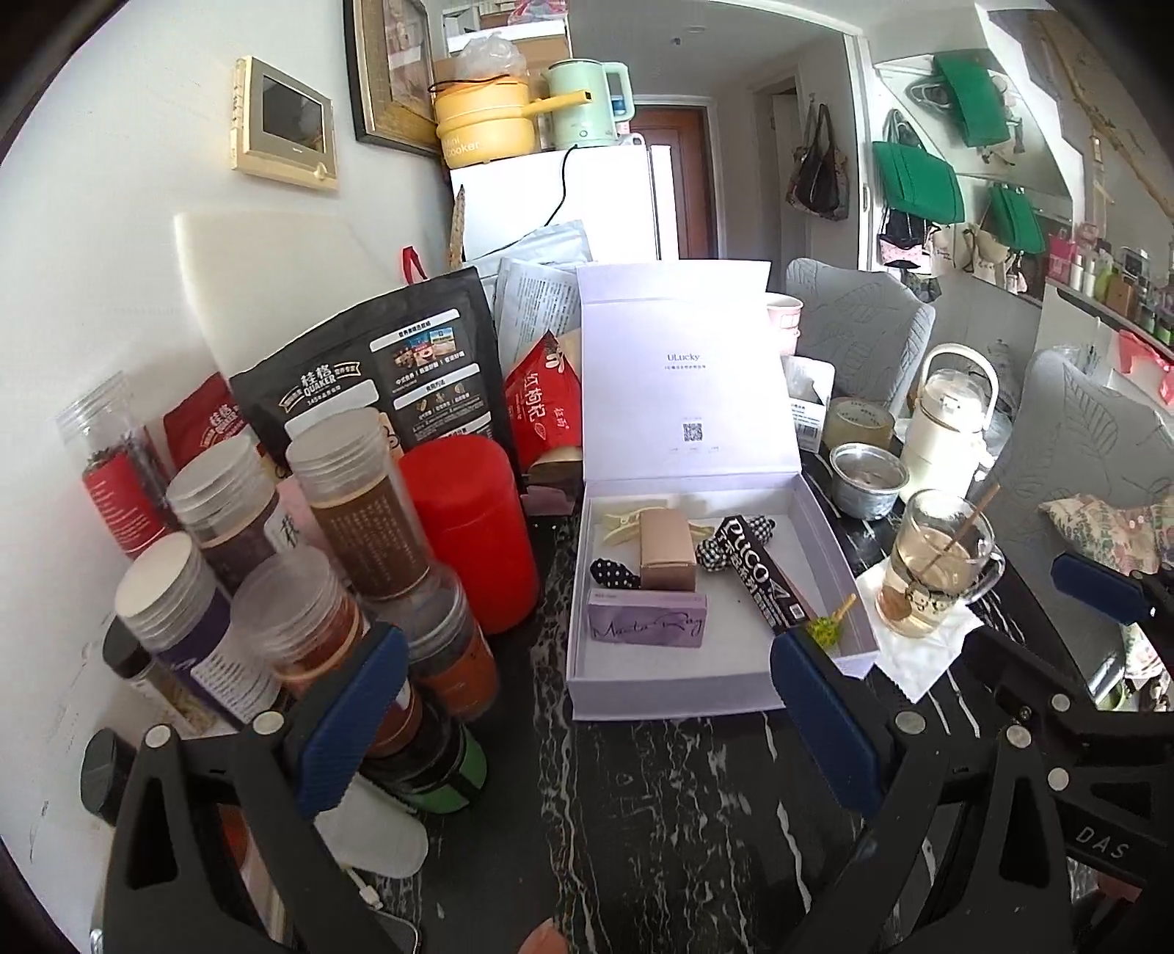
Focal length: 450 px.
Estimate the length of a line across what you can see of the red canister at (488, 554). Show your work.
Physical size ≈ 16.5 cm
Endpoints: (443, 437), (516, 624)
Apparent size = √((516 - 443)² + (624 - 437)²) = 201 px
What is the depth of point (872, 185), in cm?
125.5
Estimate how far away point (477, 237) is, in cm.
89.0
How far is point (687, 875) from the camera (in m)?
0.20
